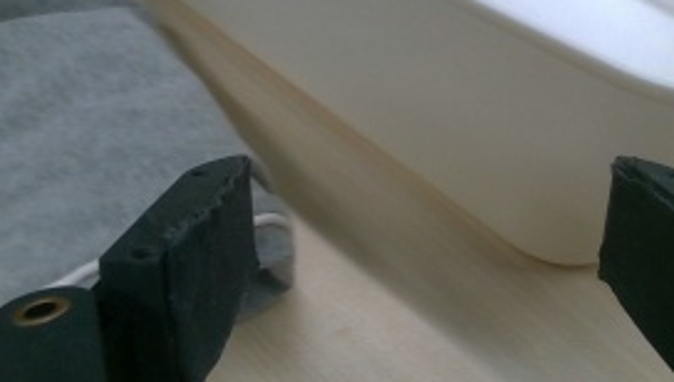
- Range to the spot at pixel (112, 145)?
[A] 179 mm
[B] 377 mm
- [A]
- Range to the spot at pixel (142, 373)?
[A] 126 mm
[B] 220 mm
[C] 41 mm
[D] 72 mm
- [D]
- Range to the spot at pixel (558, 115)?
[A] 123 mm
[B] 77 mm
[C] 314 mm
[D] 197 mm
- [A]
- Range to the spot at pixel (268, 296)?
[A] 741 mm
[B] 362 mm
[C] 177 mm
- [C]
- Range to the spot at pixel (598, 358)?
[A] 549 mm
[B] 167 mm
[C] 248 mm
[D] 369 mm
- [B]
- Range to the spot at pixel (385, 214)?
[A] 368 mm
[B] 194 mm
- [B]
